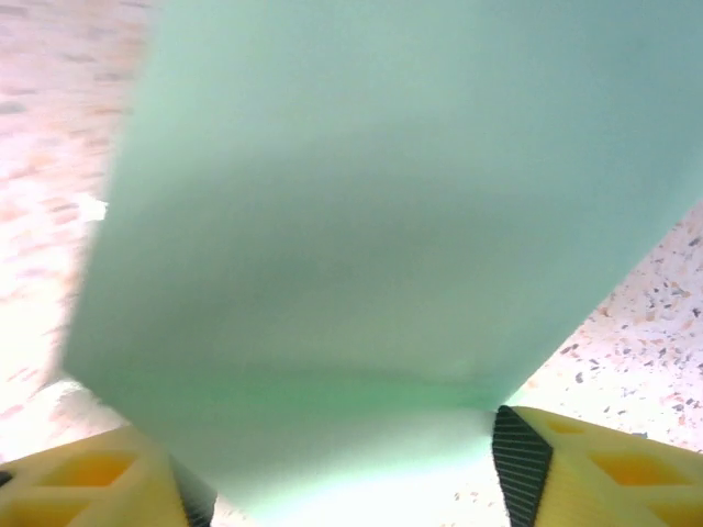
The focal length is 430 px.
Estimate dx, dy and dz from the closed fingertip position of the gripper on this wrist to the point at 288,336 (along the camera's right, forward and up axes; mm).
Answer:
(-16, 5, 19)

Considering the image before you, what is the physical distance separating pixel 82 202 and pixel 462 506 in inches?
5.97

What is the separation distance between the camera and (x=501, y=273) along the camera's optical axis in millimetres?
109

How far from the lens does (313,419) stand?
0.10m

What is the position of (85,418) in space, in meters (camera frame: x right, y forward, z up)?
(-0.082, 0.131, -0.046)

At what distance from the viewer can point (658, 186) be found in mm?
105

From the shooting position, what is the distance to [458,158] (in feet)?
0.33

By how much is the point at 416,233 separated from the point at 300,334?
0.04m

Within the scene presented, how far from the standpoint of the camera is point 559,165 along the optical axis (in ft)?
0.33

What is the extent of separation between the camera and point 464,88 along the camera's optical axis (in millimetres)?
95

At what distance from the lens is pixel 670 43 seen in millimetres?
92

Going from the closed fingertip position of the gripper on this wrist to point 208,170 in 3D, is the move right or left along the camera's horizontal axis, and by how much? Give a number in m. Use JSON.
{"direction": "left", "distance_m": 0.035}

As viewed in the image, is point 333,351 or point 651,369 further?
point 651,369

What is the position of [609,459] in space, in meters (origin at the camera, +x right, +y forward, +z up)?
(0.042, 0.069, -0.031)

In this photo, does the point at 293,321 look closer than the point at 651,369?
Yes

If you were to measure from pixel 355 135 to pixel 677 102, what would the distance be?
74 millimetres

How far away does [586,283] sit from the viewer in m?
0.12

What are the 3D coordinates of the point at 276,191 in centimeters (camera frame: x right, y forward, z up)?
(-1.8, 10.0, 1.8)

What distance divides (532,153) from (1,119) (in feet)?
0.40

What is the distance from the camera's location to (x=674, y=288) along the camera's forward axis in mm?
117

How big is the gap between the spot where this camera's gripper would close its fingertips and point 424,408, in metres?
0.02

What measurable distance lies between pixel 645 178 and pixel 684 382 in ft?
0.23

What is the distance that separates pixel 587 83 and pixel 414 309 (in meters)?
0.06

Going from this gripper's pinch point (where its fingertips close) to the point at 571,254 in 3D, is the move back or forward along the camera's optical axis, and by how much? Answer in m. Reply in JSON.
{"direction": "forward", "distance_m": 0.018}
